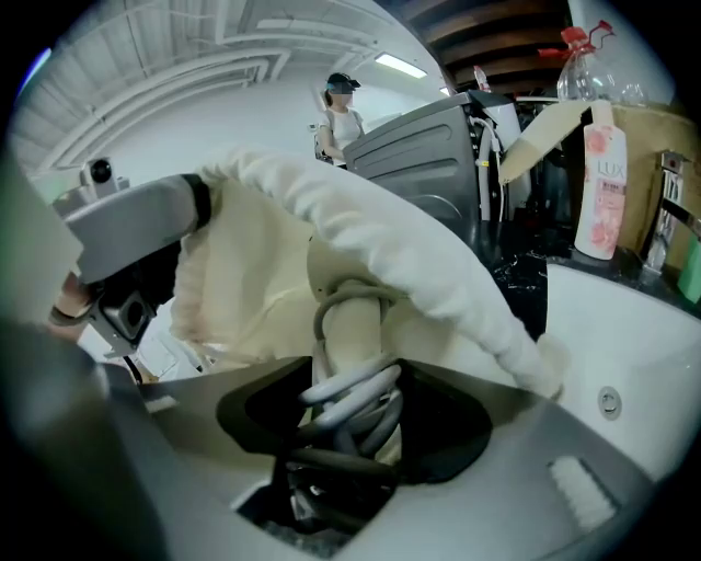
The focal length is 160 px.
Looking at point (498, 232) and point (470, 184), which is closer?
point (498, 232)

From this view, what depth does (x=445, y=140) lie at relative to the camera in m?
0.325

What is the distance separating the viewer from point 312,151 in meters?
1.611

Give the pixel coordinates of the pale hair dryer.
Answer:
(349, 317)

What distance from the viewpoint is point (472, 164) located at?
31.5cm

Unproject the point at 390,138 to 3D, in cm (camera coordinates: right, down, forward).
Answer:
(11.7, -43.8, 42.7)

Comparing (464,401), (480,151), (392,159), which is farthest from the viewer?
(392,159)

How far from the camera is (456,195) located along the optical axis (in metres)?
0.398

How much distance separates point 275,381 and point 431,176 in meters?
0.559

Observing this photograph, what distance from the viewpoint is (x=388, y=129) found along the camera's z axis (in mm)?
410

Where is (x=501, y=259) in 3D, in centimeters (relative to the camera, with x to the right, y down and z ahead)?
(20.1, -2.4, 18.1)

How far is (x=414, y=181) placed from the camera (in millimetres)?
466

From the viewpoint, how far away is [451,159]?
344 millimetres

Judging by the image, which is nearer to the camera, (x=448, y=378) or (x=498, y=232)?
(x=448, y=378)

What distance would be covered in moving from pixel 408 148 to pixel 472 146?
7.42 inches

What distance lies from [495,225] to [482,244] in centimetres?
8.5

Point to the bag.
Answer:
(372,236)

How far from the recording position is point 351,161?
60.0 centimetres

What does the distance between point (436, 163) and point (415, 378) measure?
52.3cm
